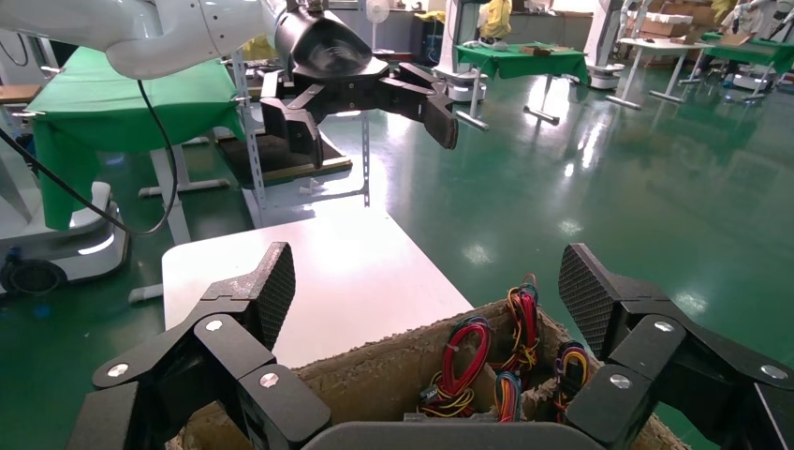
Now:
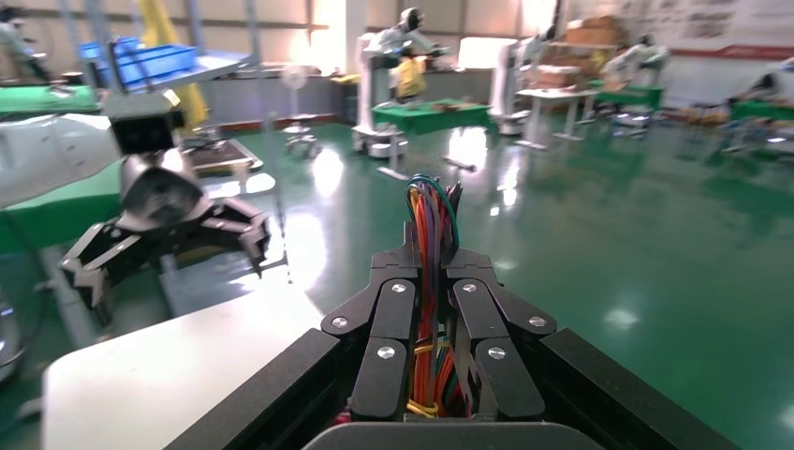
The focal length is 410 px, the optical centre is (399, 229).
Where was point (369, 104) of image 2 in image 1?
[453, 42]
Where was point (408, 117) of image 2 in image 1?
[496, 58]
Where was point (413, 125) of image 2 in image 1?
[498, 67]
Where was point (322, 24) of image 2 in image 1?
out of view
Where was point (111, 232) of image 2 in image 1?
[284, 84]
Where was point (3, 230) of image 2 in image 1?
[115, 129]
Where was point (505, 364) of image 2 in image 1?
on the gripper
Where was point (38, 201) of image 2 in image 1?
[145, 104]
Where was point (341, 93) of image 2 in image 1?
[422, 30]
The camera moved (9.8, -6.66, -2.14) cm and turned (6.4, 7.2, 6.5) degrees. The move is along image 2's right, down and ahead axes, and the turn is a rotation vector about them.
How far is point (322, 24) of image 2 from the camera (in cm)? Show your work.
Match in image 1: out of view, so can't triangulate
Estimated depth ≈ 363.7 cm
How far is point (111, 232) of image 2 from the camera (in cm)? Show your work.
Match in image 1: (284, 84)
Lens distortion: small
Corrected for the turn = (284, 84) rotated by (-6.4, -7.2, -6.5) degrees = (217, 145)
Shift in x = 217 − 111 = 106 px
Pixels from centre = 217 − 399 = -182 px
Depth = (focal length × move right − pixels from centre × move ahead) / shift = (410 × 9.8 − (-182) × (-2.14)) / 106 = (4018 − 389.48) / 106 = 3628.52 / 106 = 34.2 cm
